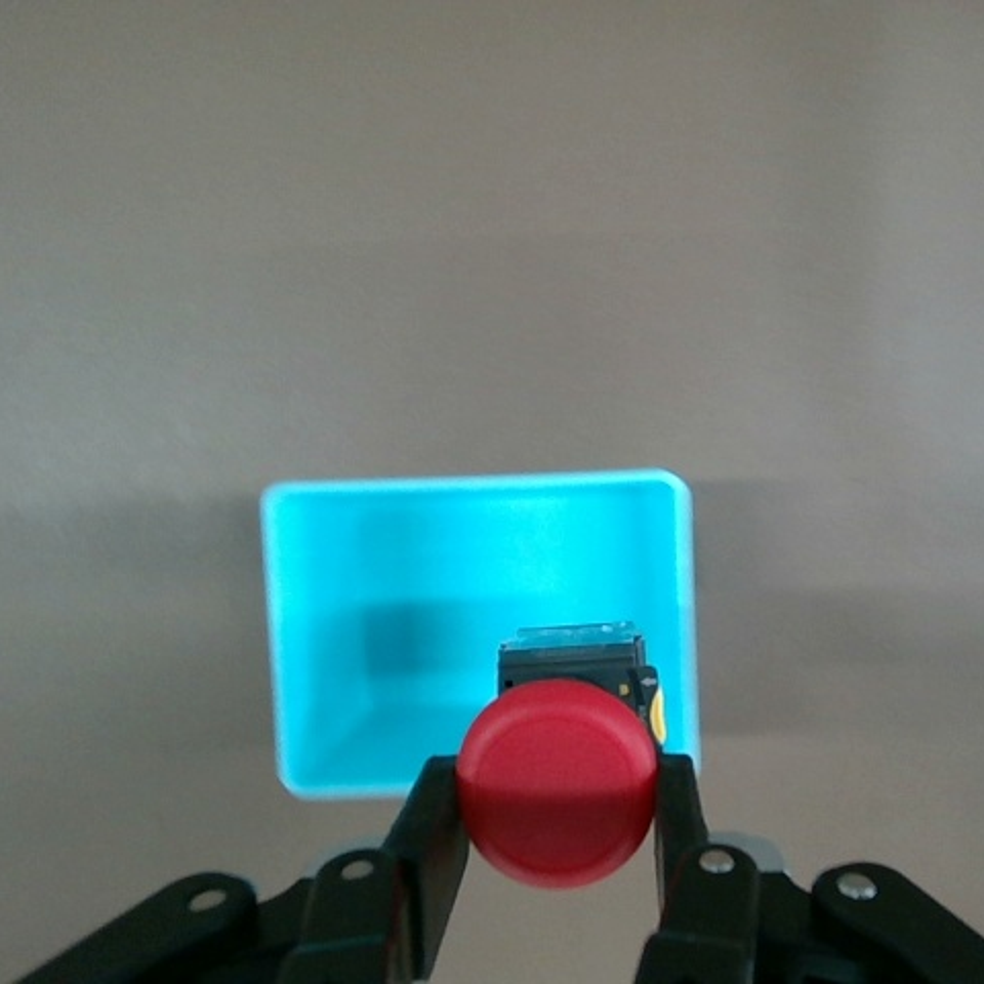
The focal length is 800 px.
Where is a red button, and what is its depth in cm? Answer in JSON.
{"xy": [558, 759], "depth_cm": 15.3}
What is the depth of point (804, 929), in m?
0.108
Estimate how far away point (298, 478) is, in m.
0.345
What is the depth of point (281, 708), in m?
0.275
